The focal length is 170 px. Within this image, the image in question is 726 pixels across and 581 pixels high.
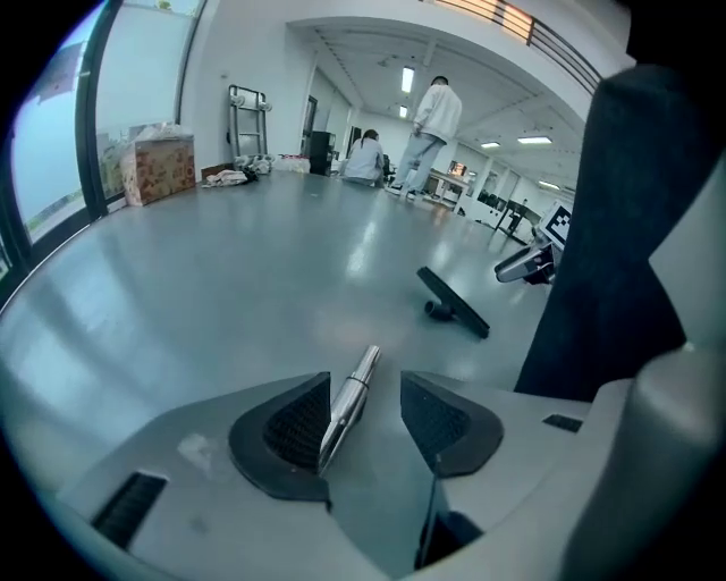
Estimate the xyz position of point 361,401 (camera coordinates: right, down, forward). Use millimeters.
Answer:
(-7, 163, 221)

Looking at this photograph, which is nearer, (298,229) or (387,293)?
(387,293)

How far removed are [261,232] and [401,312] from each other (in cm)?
59.6

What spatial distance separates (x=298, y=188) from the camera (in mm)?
1245

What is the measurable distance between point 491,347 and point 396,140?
7.533 m

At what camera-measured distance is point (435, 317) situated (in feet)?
1.369

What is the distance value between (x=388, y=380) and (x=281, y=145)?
11.358ft

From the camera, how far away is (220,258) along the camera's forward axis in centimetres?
42.8

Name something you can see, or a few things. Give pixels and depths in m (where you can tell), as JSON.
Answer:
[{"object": "wand", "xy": [349, 397], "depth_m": 0.216}, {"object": "cardboard box", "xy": [159, 166]}]

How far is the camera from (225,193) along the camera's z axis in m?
0.927

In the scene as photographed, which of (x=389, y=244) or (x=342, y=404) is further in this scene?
(x=389, y=244)

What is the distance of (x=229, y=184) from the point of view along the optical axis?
43.26 inches

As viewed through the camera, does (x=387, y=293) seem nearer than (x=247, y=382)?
No

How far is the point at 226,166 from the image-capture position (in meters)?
1.416

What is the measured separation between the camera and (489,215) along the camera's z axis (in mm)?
3994

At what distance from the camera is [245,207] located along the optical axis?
770mm

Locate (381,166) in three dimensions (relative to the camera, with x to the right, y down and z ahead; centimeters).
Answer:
(20.9, -161.9, 197.2)

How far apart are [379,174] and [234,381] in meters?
2.457
